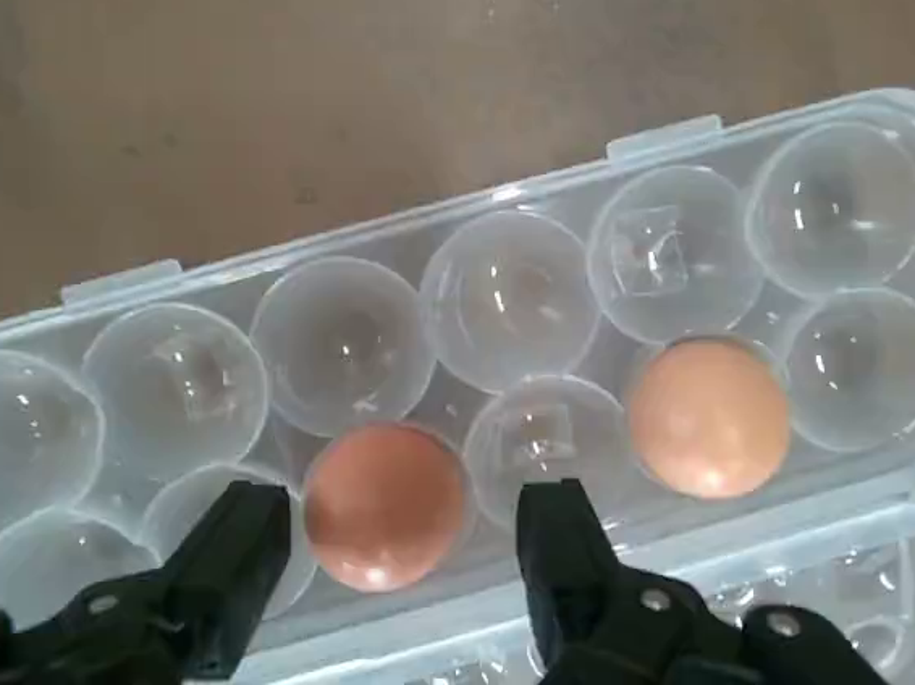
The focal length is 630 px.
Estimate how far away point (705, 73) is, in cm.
19.4
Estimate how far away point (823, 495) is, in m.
0.182
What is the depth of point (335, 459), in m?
0.163
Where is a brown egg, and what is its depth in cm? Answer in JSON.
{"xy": [383, 514], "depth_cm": 15.6}
